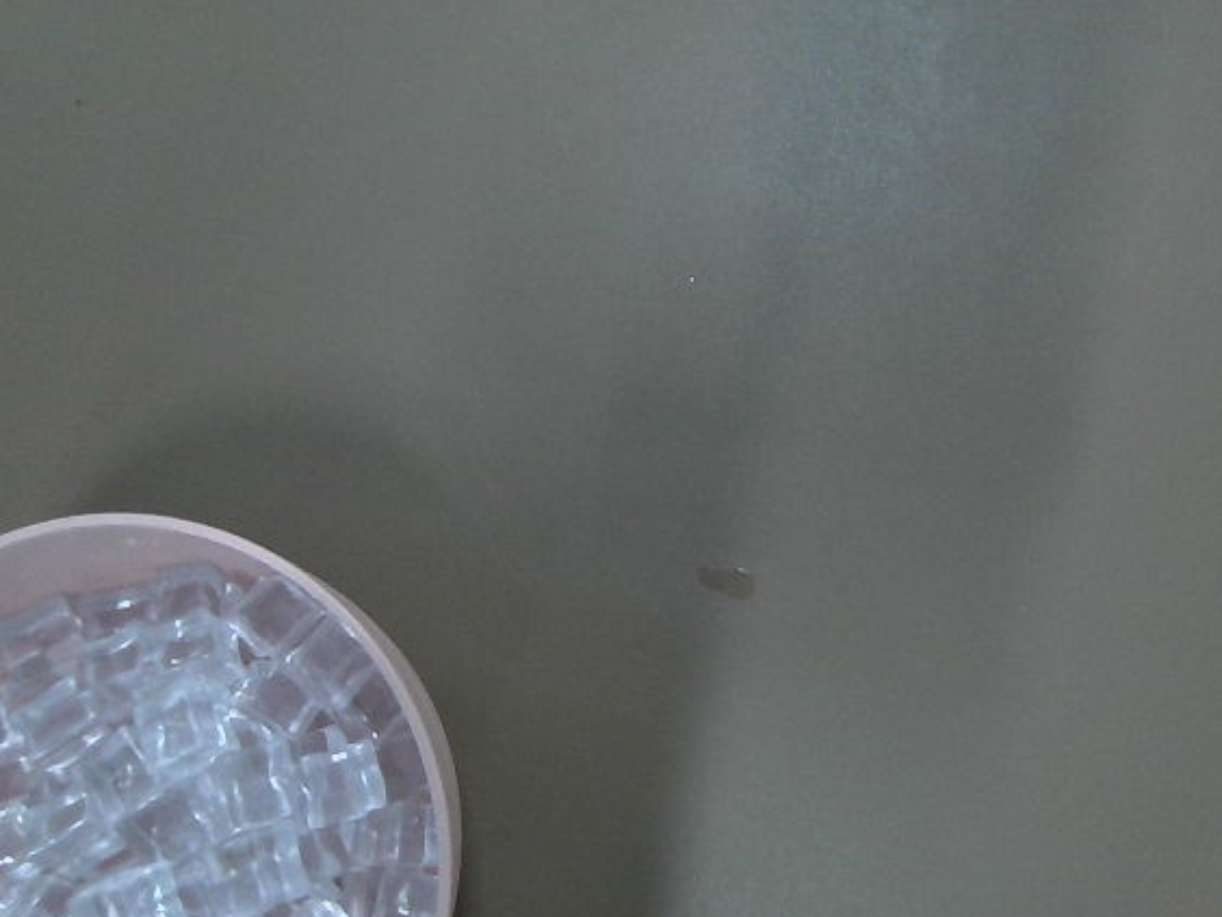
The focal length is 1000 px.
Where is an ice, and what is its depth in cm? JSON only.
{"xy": [276, 612], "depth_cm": 32.4}
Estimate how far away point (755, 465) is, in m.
0.382
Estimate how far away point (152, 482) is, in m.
0.391
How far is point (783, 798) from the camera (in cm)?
37.2
